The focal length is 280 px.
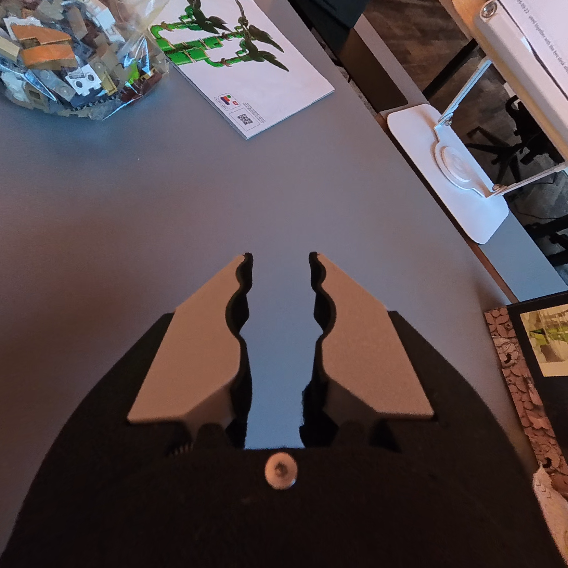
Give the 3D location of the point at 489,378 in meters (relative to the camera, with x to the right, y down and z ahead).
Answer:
(0.217, 0.100, 0.292)

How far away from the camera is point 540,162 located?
98.99 inches

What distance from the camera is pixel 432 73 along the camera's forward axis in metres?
2.376

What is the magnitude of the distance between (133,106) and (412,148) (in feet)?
1.136

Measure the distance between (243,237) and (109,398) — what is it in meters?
0.170

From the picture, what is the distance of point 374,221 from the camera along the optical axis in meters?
0.300

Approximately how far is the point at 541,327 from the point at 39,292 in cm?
41.8

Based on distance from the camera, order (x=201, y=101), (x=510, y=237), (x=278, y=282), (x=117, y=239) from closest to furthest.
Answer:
(x=117, y=239), (x=278, y=282), (x=201, y=101), (x=510, y=237)

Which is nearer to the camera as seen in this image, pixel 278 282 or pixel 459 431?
pixel 459 431

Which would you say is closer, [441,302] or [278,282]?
[278,282]

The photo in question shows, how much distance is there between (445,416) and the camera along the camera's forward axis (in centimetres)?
6.3

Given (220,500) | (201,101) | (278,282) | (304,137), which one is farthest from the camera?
(304,137)

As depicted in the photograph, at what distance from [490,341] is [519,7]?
0.327 m

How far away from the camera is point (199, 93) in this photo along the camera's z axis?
254 mm

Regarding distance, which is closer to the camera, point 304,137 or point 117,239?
point 117,239

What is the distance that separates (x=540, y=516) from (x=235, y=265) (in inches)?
4.31

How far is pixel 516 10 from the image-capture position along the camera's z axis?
247 millimetres

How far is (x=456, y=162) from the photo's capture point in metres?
0.406

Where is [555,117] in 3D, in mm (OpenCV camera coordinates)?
(253, -155, 252)

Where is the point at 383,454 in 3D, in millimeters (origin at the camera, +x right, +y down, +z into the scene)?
(19, 32, 53)

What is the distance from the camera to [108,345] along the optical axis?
0.531 ft

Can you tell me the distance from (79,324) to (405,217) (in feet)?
1.071

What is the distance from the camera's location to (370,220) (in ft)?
0.977
